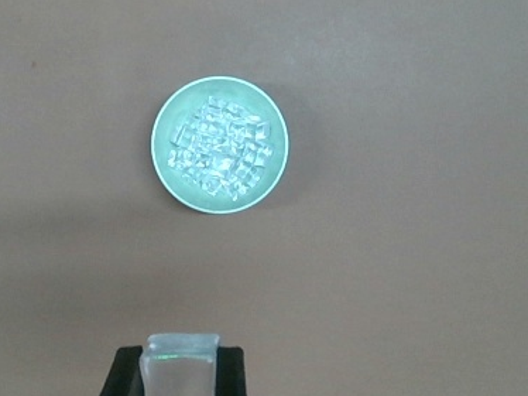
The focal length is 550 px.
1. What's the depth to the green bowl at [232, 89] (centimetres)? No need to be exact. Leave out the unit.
55
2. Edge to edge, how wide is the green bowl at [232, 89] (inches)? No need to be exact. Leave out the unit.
5
